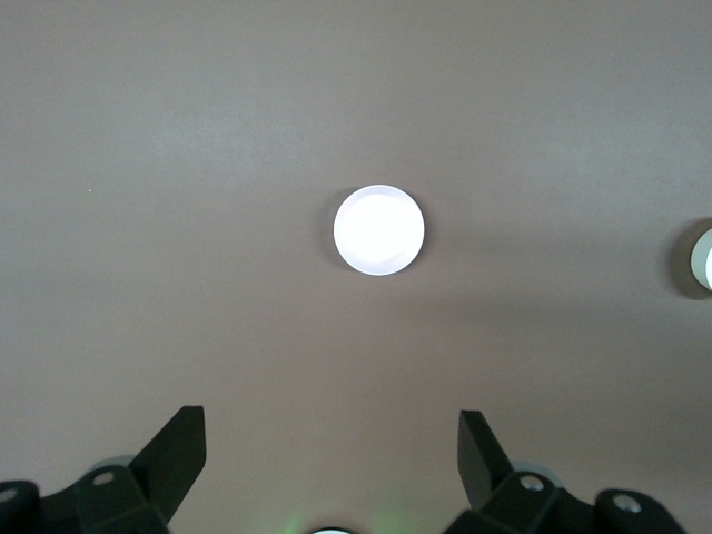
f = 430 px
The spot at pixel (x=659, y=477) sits 26.2 in from the camera.
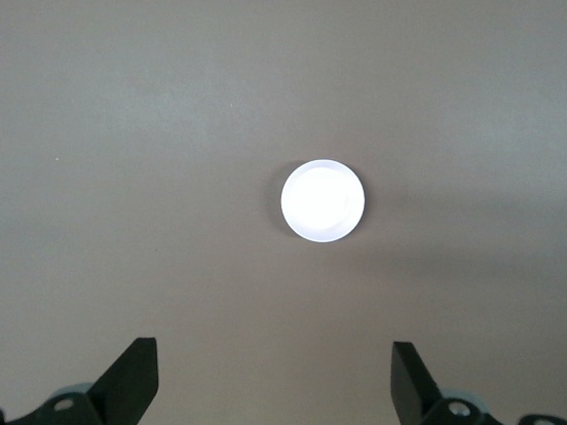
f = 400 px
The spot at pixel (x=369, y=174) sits 23.7 in from the camera.
